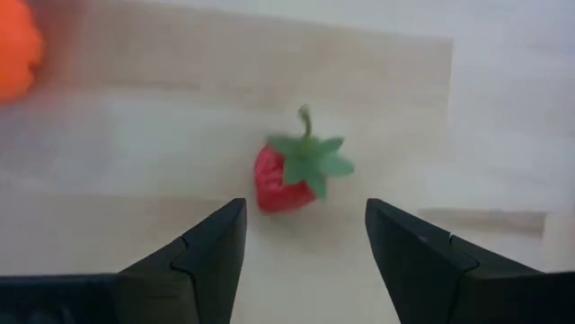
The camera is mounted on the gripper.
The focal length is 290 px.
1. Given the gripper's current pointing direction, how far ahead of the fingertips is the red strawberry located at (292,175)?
1.3 centimeters
